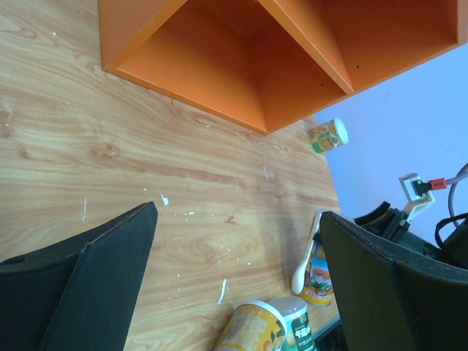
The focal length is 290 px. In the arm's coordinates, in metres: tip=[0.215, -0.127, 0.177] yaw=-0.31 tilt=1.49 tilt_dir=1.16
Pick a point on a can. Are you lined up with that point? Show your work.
Can: pixel (257, 327)
Going straight down, the gripper lands at: (85, 266)
Offset right in the image ≈ 0.175 m
Offset up in the image ≈ -0.034 m
Image right, in the arm's axes = (cos(yaw), sin(yaw)) = (cos(-0.31), sin(-0.31)) = (0.952, -0.305)
Image up, in the arm's axes = (-sin(yaw), cos(yaw)) = (0.305, 0.952)
Move = offset right × image right + offset up × image up = 0.175 × (0.952, -0.305) + (-0.034) × (0.305, 0.952) = (0.156, -0.086) m
Goal = tip + move = (0.215, -0.127) + (0.156, -0.086) = (0.371, -0.213) m
Length of the move = √(0.156² + (-0.086)²) = 0.178 m
Lined up (within 0.02 m)? 0.178 ≥ 0.02, so no
